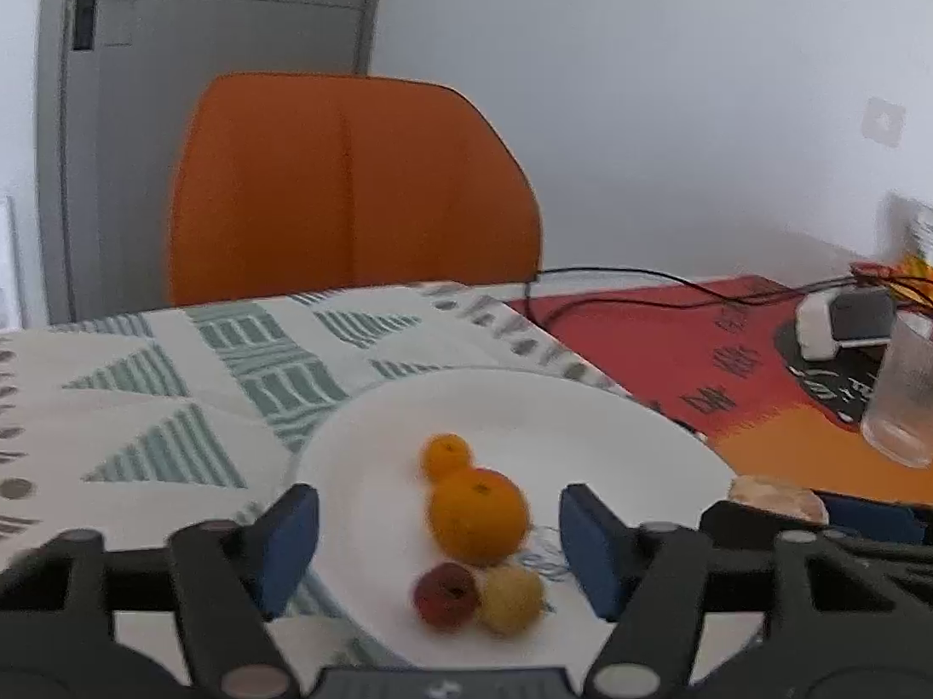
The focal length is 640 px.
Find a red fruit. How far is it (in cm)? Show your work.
Pixel: (446, 594)
Edge pixels: (416, 616), (476, 580)
Size in pixels = sqrt((476 - 416)^2 + (616 - 580)^2) = 70 px
Real size ≈ 2.5 cm
Depth = focal length * real size / size in pixels = 640 * 2.5 / 70 = 22.9 cm
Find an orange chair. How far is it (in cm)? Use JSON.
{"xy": [352, 197], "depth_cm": 75.1}
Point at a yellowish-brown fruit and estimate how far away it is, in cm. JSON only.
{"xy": [511, 598], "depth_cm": 21.1}
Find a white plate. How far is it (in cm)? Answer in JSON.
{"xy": [586, 409], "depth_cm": 32.9}
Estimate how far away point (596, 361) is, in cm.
46.8
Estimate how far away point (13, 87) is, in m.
1.133
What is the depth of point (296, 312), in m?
0.448
